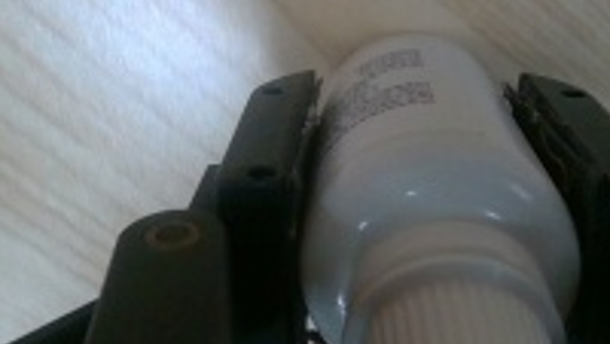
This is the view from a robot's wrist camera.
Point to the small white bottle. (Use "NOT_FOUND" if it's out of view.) column 434, row 175
